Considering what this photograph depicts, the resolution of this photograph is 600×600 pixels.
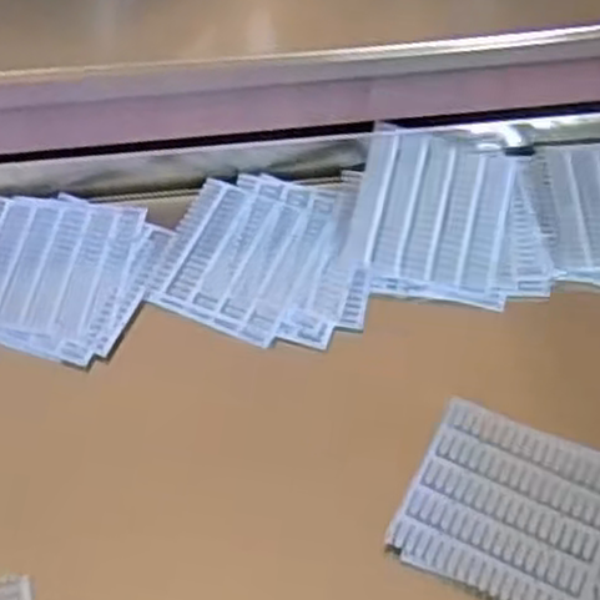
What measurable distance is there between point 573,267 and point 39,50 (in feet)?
1.676

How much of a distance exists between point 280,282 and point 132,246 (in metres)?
0.110

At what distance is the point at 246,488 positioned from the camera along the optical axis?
104.7cm

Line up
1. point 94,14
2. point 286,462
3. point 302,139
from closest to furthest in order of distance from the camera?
point 302,139, point 94,14, point 286,462

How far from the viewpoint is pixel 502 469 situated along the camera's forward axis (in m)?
0.569

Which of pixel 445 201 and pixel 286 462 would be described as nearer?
pixel 445 201

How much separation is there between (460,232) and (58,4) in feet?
1.423

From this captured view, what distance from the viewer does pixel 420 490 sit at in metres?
0.567

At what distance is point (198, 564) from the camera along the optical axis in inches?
39.77

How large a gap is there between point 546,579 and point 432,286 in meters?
0.208

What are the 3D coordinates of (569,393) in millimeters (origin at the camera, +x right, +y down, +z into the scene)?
(310, 107, 1123)

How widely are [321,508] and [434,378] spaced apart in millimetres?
204

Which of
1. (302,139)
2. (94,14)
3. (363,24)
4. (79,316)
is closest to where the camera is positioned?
(79,316)

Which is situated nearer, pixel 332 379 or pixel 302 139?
pixel 302 139

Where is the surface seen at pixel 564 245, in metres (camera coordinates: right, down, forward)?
(0.185, -0.039, 0.677)

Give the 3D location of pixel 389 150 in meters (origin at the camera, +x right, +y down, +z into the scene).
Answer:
(0.064, -0.107, 0.682)

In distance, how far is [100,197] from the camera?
0.719 metres

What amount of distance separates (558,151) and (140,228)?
0.315 metres

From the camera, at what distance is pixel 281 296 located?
65.4 centimetres

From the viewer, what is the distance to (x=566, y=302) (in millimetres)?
1109

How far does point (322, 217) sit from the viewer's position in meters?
0.693

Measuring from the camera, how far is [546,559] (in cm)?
54.2

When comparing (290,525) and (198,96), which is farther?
(290,525)
